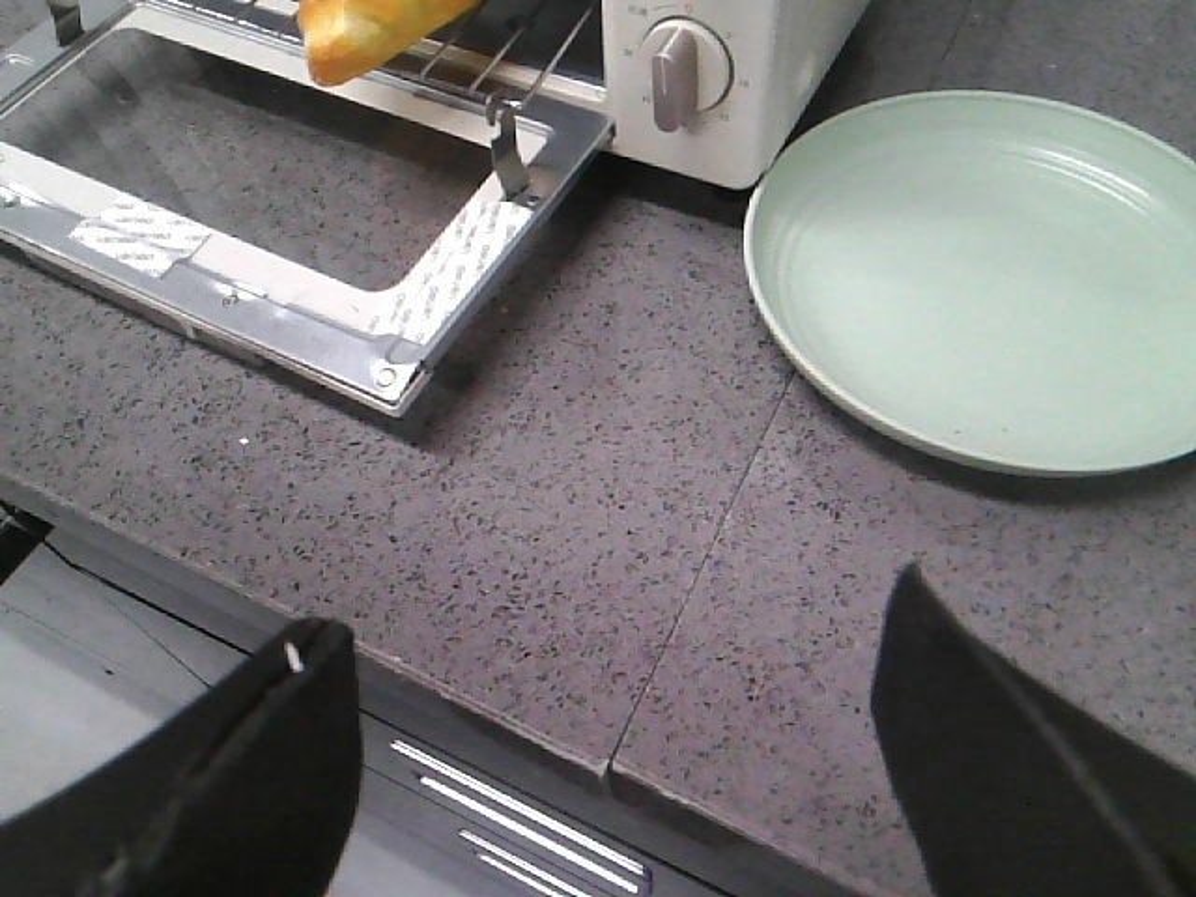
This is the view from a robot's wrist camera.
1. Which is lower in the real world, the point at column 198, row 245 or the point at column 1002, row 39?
The point at column 1002, row 39.
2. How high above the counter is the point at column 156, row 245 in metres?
0.035 metres.
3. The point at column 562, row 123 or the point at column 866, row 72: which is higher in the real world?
The point at column 562, row 123.
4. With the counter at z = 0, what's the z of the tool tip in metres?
0.169 metres.
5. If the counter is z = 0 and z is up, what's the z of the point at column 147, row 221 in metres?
0.034 metres.
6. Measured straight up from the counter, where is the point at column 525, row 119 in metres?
0.040 metres.
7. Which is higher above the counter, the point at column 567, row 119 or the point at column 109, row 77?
The point at column 567, row 119.
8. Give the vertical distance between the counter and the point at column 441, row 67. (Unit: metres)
0.042 metres.
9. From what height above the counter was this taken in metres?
0.283 metres.
